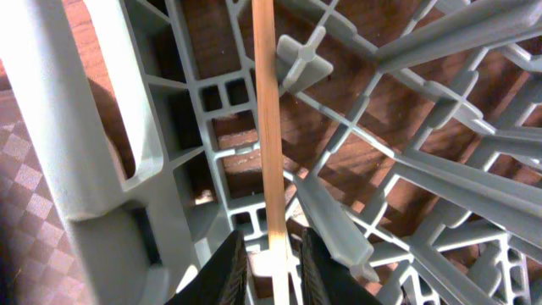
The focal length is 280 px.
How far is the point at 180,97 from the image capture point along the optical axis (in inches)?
5.68

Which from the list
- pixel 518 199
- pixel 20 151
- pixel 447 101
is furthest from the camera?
pixel 20 151

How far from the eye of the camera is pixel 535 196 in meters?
0.07

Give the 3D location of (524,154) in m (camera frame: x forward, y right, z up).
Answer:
(0.125, 0.117, -0.002)

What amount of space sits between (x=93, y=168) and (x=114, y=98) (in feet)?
0.36

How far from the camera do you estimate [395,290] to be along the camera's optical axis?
0.503 ft

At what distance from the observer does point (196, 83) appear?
13.5 centimetres

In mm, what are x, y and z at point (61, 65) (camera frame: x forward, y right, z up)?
(59, -45, 18)

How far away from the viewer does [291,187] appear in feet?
0.50

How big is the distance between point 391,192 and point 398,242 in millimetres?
28

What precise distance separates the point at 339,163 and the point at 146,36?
0.389 ft

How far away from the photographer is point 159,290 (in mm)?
76

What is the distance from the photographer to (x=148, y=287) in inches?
3.00

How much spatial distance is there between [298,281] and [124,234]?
0.373ft

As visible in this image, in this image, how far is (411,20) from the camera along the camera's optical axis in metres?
0.13

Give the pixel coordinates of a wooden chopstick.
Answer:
[269,127]

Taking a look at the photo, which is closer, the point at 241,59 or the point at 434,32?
the point at 434,32

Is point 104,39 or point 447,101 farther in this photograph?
point 447,101
